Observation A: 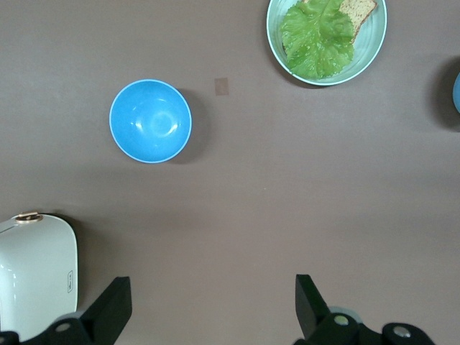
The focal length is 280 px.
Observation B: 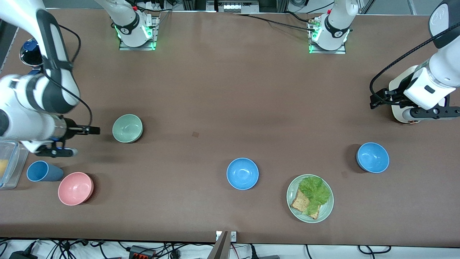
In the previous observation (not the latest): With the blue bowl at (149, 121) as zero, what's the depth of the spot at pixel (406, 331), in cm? -40.6
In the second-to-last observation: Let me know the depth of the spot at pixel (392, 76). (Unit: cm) 49.3
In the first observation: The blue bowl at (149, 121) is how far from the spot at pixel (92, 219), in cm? 22.4
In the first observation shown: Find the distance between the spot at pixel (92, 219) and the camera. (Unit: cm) 53.7
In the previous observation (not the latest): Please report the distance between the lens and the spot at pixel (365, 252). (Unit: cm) 54.3
